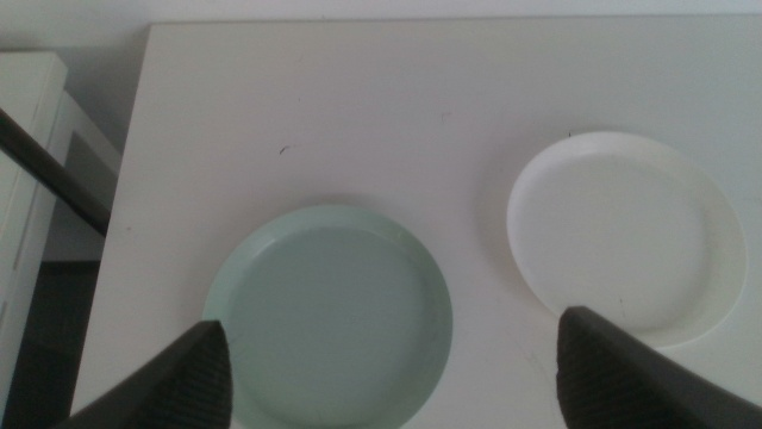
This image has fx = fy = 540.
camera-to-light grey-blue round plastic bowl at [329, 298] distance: 42.3 cm
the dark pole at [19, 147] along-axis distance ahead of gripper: 25.1 cm
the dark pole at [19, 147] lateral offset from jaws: Left: 24.1 cm
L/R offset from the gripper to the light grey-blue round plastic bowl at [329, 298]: Left: 4.5 cm
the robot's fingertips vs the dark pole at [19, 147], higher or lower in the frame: Lower
